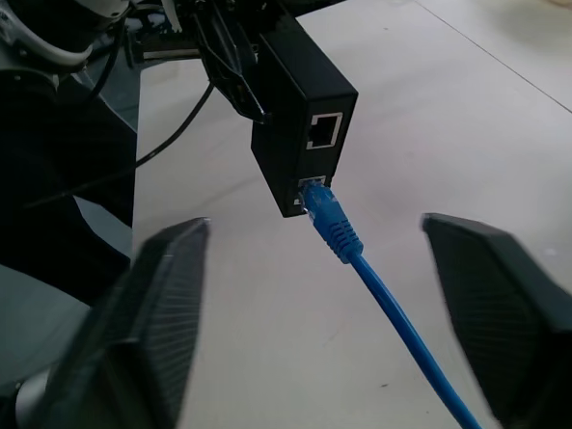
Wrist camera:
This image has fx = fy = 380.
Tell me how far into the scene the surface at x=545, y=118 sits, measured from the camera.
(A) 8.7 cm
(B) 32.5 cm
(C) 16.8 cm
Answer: B
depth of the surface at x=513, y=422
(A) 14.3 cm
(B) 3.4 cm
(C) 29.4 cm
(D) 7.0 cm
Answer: D
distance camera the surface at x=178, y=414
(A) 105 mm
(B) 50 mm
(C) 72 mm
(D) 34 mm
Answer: C
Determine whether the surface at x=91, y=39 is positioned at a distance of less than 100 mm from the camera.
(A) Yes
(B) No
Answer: B
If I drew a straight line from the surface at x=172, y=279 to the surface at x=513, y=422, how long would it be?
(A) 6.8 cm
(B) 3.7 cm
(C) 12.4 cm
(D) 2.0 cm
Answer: A
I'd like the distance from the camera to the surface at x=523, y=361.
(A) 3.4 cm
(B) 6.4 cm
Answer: B
